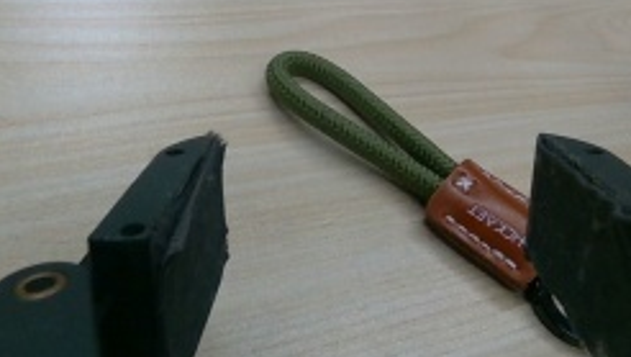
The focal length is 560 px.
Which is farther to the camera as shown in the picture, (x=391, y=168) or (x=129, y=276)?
(x=391, y=168)

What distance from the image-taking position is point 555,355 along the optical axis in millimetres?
134

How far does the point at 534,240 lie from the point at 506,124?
96 mm

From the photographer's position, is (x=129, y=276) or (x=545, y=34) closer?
(x=129, y=276)

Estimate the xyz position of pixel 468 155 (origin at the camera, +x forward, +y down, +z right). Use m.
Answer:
(0.173, -0.007, 0.048)

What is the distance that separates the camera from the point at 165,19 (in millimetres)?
185

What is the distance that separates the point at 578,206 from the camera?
84 millimetres

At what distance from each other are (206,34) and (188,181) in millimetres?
114

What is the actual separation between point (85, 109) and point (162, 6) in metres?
0.055

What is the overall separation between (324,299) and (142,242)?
7.1cm

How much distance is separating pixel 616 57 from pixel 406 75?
0.108 meters

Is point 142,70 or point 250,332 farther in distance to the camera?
point 142,70

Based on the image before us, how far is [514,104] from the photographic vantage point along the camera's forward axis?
0.196m

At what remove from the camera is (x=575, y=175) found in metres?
0.085

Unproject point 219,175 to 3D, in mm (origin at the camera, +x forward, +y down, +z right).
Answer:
(97, -1, -16)

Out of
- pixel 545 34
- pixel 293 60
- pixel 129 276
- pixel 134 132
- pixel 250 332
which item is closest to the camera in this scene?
pixel 129 276

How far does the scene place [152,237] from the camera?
0.068 metres

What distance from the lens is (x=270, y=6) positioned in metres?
0.203

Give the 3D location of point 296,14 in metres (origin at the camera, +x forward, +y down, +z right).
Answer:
(0.203, -0.061, -0.007)

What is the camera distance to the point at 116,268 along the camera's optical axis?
0.068m

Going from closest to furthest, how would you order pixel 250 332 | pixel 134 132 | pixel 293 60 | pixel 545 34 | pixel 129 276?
1. pixel 129 276
2. pixel 250 332
3. pixel 134 132
4. pixel 293 60
5. pixel 545 34

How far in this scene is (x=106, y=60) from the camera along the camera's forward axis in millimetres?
166
